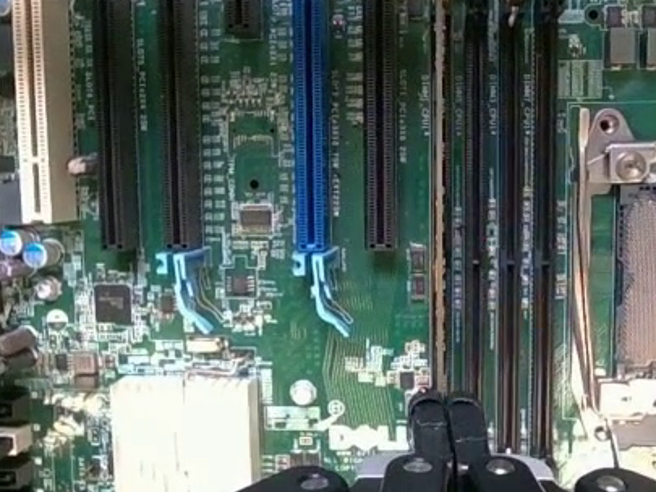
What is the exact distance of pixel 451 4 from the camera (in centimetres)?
17.6

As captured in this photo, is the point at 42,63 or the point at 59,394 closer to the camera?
the point at 42,63

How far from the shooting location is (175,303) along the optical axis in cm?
20.8

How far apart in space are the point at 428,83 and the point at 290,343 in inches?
3.59

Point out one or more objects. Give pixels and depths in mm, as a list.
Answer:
- motherboard (263, 177): 200 mm

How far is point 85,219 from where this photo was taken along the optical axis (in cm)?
21.0

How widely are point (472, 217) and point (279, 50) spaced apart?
0.078m

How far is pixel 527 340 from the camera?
0.620 feet

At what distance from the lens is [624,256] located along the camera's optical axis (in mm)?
182

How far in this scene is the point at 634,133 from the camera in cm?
18.0

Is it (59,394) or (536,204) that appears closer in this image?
(536,204)

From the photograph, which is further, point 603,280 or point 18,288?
point 18,288

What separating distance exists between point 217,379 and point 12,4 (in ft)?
0.426

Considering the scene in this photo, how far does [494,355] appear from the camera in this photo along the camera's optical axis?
191 mm

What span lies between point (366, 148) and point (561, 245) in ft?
0.213

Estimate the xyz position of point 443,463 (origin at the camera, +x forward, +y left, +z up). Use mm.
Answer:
(112, -20, -38)

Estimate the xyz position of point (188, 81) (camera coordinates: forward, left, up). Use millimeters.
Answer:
(197, 42, 50)

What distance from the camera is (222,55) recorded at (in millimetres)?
198
